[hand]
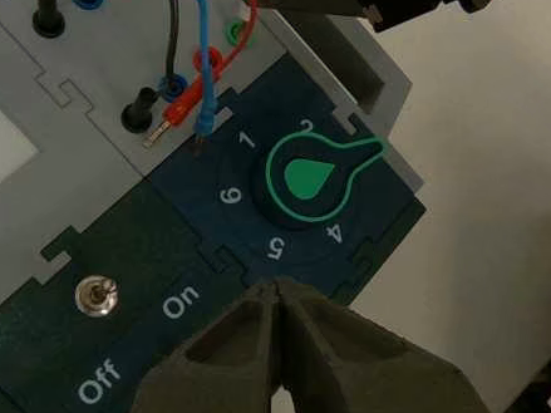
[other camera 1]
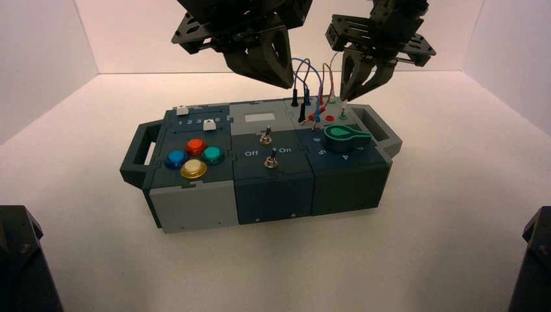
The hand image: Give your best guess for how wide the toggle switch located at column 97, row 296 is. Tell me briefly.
roughly 1.7 cm
